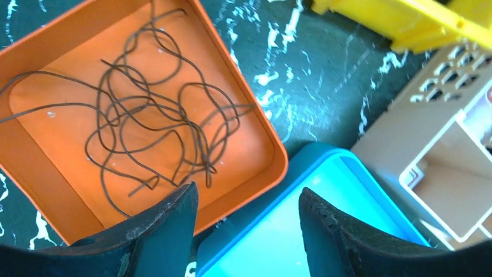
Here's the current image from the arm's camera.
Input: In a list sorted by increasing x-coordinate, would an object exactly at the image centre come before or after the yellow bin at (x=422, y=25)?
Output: Before
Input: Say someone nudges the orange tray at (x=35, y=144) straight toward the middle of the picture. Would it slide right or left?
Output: Right
